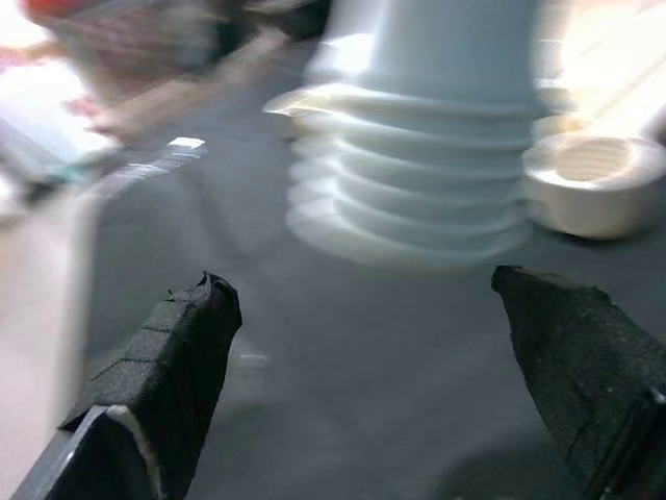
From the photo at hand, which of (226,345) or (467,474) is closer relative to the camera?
(226,345)

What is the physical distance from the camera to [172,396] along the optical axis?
6.7 cm

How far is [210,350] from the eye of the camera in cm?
8.2

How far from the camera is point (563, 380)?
7.6cm

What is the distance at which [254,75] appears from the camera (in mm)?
820

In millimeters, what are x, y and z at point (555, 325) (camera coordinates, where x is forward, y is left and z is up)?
(80, -40, -14)

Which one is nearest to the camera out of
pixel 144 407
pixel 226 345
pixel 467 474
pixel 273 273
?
pixel 144 407

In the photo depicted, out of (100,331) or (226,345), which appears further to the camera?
(100,331)

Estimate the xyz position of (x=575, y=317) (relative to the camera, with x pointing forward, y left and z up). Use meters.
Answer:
(0.075, -0.041, -0.011)

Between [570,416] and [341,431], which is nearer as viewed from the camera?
[570,416]

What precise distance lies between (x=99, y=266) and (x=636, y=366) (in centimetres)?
46.8

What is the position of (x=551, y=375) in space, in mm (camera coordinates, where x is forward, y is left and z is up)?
(80, -40, -23)

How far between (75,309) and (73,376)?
3.70 inches

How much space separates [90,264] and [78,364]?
6.14 inches

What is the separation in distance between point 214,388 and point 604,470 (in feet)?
0.225

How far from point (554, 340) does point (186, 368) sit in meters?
0.067

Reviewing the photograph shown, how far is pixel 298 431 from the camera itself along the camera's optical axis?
0.217 metres

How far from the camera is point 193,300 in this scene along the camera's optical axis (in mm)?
83

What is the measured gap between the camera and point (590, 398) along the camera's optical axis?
0.227 ft

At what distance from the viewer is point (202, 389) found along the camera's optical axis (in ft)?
0.256

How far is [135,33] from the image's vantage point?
0.997 meters

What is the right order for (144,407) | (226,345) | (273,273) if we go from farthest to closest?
(273,273) → (226,345) → (144,407)
